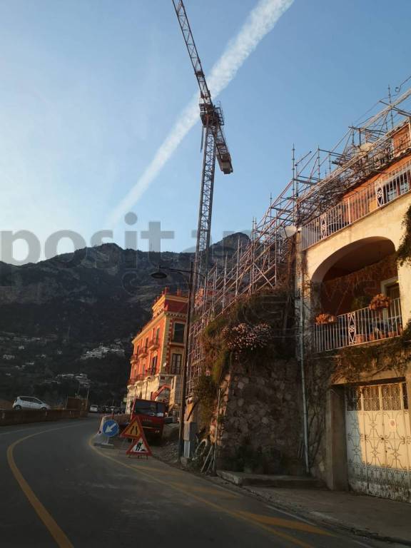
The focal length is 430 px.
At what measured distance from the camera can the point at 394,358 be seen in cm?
1019

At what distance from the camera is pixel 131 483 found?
9125mm

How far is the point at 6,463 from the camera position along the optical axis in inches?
409

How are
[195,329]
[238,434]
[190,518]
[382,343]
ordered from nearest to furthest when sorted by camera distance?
[190,518] < [382,343] < [238,434] < [195,329]

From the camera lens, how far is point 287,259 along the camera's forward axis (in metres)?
15.9

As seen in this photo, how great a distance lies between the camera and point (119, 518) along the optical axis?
5.98m

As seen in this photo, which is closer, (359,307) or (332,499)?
(332,499)

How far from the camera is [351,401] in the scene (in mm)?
11945

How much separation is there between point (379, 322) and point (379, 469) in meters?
3.79

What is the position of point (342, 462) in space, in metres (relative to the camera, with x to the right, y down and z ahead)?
(3.69, 5.09, 11.55)

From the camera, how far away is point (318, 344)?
1328cm

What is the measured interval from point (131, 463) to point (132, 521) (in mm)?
7675

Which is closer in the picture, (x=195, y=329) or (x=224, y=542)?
(x=224, y=542)

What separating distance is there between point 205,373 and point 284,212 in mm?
7492

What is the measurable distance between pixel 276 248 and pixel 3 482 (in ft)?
39.8

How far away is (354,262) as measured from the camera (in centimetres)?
1444

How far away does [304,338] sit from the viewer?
1375cm

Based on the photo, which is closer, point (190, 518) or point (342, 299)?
point (190, 518)

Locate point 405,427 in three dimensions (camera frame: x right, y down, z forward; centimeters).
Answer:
(471, 362, 1006)

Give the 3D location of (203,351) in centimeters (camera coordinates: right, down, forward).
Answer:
(-11, 337, 1864)

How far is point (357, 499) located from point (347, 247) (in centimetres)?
674

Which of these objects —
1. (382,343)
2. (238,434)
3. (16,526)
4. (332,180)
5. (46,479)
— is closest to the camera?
(16,526)

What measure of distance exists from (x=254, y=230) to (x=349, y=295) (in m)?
6.40
